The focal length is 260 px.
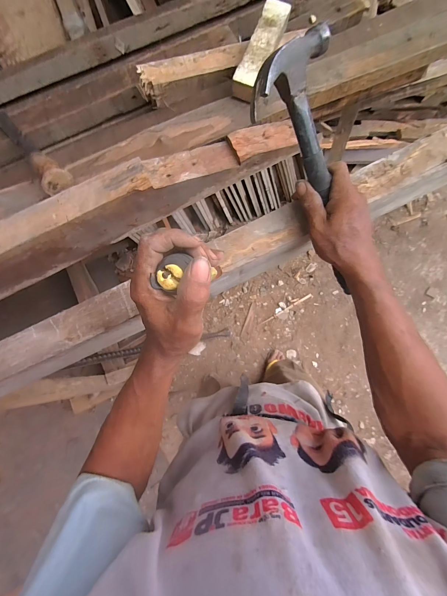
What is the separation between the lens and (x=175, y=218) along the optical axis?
1182mm

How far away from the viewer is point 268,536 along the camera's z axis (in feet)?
0.62

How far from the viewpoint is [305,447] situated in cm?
34.1

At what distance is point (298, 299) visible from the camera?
134.5cm

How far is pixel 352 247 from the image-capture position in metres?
0.32

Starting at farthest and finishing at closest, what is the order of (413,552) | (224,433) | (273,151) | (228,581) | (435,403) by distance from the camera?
1. (273,151)
2. (224,433)
3. (435,403)
4. (413,552)
5. (228,581)

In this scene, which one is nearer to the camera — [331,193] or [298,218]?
[331,193]

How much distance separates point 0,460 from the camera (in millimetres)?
1153

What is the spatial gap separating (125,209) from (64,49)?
31.9 cm

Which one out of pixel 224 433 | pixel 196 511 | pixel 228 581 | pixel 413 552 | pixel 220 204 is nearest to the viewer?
pixel 228 581

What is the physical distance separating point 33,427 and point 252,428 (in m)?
1.35

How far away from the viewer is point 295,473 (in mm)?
279

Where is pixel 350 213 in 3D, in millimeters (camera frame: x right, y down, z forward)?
(153, -101, 308)

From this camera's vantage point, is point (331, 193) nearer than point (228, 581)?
No

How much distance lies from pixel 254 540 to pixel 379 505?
0.408ft

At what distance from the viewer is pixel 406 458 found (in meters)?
0.31

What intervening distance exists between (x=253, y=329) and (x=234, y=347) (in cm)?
13.7

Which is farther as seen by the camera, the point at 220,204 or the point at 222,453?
the point at 220,204

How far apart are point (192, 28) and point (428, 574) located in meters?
0.81

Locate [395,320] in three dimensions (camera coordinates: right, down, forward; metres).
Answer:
(0.212, 0.027, 0.314)

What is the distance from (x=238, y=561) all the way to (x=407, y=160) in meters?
0.50

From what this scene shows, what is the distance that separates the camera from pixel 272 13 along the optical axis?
0.45 metres

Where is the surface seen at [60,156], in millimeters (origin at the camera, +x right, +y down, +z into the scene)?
(-320, -278, 504)
